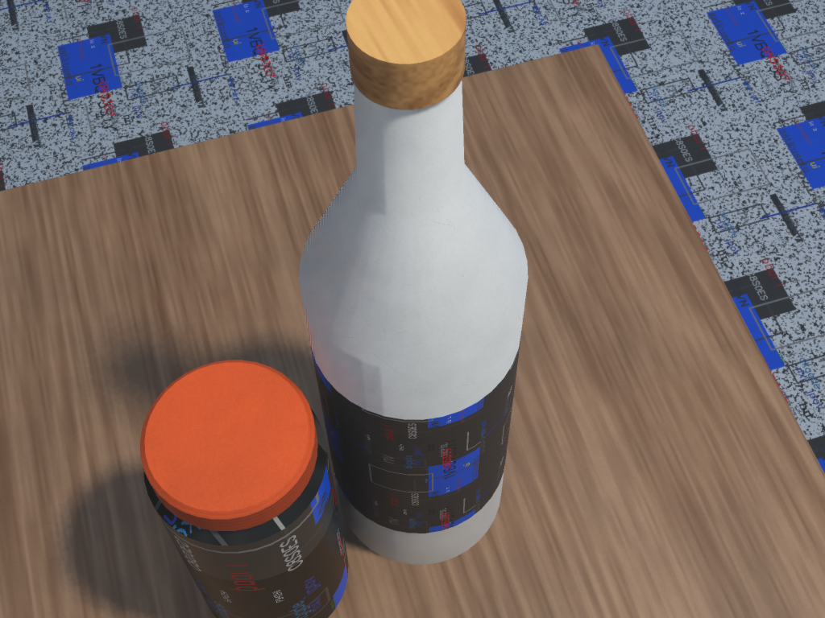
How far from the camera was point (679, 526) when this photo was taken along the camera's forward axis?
54.2cm

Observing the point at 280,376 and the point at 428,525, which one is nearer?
the point at 280,376

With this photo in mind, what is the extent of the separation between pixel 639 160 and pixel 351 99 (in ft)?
3.448

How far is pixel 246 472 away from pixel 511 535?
0.593 ft

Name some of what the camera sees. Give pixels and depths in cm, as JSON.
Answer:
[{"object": "jar", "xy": [246, 492], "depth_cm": 39.5}]

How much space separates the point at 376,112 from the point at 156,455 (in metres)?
0.158

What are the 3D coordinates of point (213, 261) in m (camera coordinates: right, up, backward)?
(-0.104, 0.025, -0.621)

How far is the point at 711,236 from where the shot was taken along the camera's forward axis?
1.529 metres

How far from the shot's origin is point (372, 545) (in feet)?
1.745

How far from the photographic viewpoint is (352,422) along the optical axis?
0.425 meters

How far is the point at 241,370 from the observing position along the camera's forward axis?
1.374 feet

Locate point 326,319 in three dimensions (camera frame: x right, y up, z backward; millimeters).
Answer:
(-27, -3, -379)

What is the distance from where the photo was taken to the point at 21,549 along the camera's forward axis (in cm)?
54.2

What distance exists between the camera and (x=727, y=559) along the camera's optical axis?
534 mm

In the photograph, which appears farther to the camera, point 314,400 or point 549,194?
point 549,194

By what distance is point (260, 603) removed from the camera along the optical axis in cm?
46.3

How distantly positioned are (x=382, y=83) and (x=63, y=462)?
33.6 centimetres

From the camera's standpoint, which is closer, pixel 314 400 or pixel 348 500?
pixel 348 500
